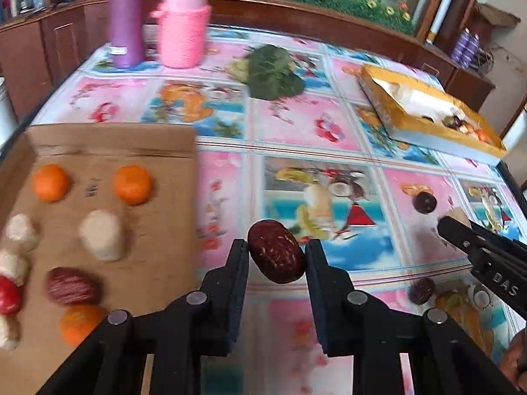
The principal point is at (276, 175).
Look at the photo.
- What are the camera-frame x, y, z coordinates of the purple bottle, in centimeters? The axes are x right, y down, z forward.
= [-22.5, -26.2, 28.5]
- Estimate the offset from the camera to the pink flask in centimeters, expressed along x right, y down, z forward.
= [-13.0, -23.5, 31.0]
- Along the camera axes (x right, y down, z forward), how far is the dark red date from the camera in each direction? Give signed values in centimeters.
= [-0.1, 3.6, 11.8]
